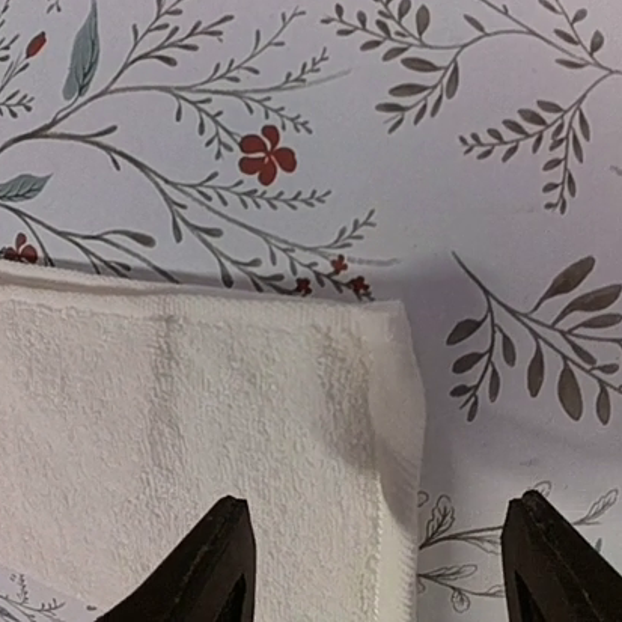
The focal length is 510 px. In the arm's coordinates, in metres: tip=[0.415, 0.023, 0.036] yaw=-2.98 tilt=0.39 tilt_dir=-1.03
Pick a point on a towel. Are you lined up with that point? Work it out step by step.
Towel: pixel (73, 411)
Where the gripper would land: (394, 457)
Gap right in the image ~ -0.101 m
Gap up in the image ~ 0.003 m
Image right, in the arm's axes = (cos(yaw), sin(yaw)) = (cos(-2.98), sin(-2.98)) = (-0.987, -0.161)
Image up, in the arm's axes = (-sin(yaw), cos(yaw)) = (0.161, -0.987)
Move = gap right * image right + gap up * image up = -0.101 * (-0.987, -0.161) + 0.003 * (0.161, -0.987) = (0.100, 0.013) m
Goal = tip + move = (0.415, 0.023) + (0.100, 0.013) = (0.515, 0.036) m
Length of the move = sqrt(0.100**2 + 0.013**2) = 0.101 m
Lined up (within 0.02 m)? 0.101 >= 0.02, so no
